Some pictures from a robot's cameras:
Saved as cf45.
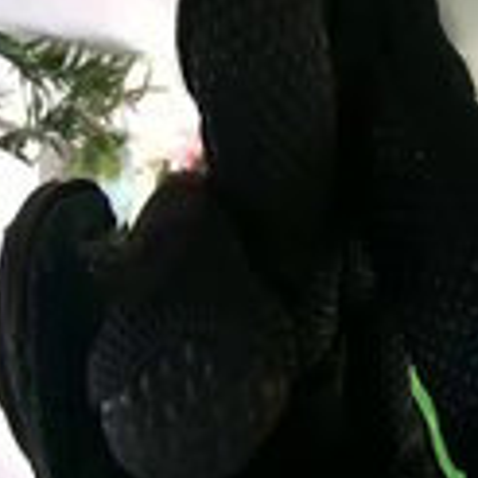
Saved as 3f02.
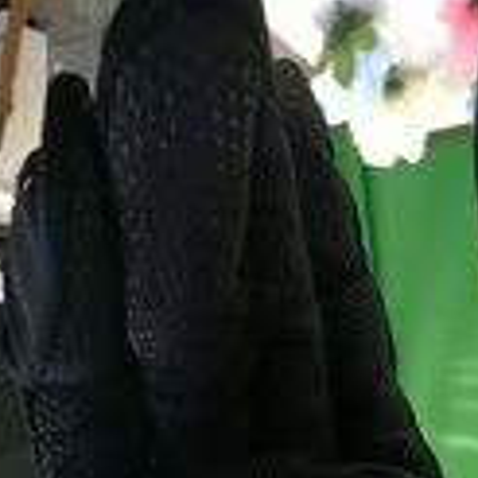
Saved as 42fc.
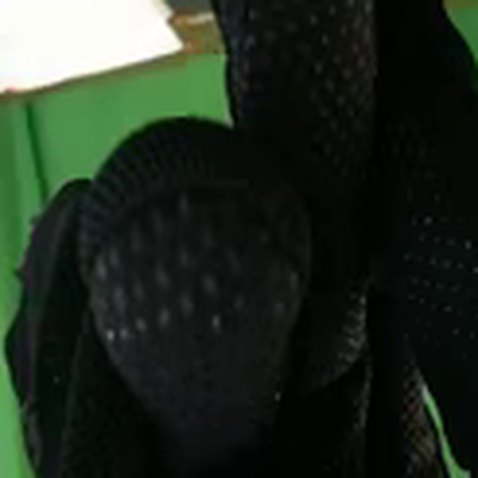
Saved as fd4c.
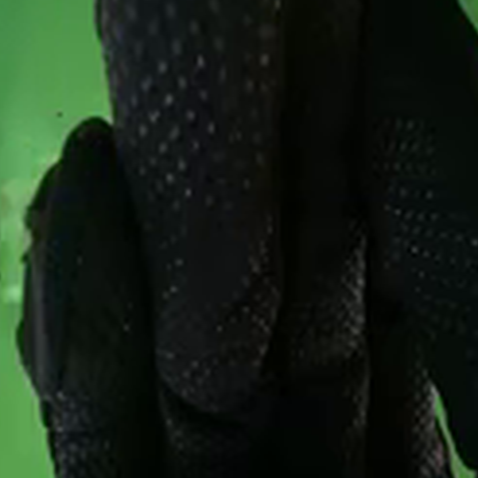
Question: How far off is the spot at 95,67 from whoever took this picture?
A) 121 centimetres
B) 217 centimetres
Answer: A

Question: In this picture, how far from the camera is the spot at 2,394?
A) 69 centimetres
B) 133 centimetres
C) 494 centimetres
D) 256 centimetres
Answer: B

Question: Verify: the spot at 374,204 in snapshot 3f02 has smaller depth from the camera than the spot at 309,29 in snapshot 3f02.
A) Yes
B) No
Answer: B

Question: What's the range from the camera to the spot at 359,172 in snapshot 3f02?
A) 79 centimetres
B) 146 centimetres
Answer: B

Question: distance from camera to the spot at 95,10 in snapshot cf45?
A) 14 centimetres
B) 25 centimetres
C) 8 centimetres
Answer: A

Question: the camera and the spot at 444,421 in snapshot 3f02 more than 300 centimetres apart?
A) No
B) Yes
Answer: A

